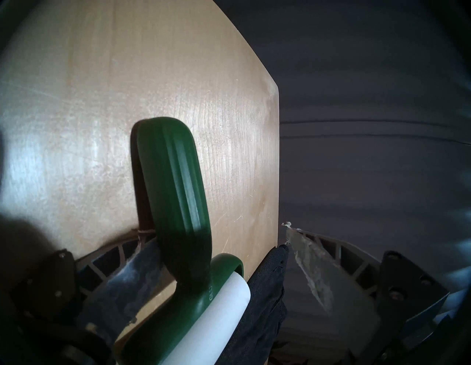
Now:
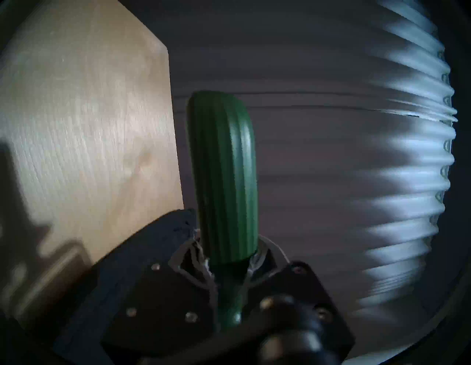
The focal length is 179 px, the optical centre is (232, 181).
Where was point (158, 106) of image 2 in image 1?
[272, 150]
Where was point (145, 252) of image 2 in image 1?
[255, 296]
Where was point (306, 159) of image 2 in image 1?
[402, 195]
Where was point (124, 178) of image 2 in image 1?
[250, 228]
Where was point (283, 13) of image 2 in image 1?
[374, 38]
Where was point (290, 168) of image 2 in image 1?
[382, 204]
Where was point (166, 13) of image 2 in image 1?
[257, 41]
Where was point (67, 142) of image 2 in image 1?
[223, 207]
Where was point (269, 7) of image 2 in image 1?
[360, 32]
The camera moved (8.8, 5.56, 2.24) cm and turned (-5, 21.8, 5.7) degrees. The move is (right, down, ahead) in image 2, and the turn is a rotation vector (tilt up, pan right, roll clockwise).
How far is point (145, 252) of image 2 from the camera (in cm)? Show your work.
Same point in image 1: (255, 296)
Lens distortion: too large to triangulate
Depth by eye ≈ 28.4 cm
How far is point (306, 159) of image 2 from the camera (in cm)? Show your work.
Same point in image 1: (402, 195)
Lens distortion: too large to triangulate
Depth by eye ≈ 112.9 cm
